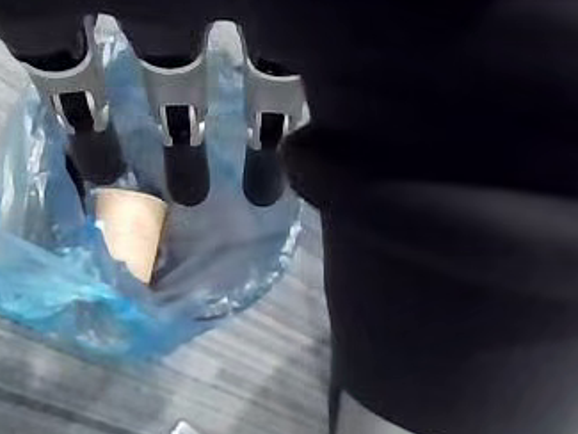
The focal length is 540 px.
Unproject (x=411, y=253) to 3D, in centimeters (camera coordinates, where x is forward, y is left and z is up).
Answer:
(5.5, -1.3, -0.4)

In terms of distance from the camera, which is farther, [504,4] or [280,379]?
[280,379]

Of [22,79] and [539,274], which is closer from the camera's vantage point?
[539,274]

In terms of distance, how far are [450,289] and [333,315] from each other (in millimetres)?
24

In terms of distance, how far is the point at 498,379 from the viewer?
0.065 m

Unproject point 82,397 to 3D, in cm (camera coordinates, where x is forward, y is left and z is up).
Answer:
(57.2, 22.6, -19.8)

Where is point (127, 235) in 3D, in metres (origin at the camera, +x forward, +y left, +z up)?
(0.590, 0.178, -0.022)

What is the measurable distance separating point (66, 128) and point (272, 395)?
0.594 m

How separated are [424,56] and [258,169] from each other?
112mm

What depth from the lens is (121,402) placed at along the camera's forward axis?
592mm

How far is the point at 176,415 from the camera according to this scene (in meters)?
0.622

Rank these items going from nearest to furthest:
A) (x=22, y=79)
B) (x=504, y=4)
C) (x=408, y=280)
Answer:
(x=504, y=4)
(x=408, y=280)
(x=22, y=79)

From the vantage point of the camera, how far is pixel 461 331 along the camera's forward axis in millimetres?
63

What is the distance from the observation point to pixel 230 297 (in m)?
0.441

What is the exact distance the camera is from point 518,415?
0.068 meters

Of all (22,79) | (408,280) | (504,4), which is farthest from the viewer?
(22,79)

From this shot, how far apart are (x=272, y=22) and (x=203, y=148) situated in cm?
11.1

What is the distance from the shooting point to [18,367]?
54.3cm

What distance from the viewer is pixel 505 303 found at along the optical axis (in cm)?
6.0

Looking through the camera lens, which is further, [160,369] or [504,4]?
[160,369]

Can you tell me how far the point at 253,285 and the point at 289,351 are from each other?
287mm

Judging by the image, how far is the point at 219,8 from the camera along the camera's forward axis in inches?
2.84

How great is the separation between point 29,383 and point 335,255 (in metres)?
0.573
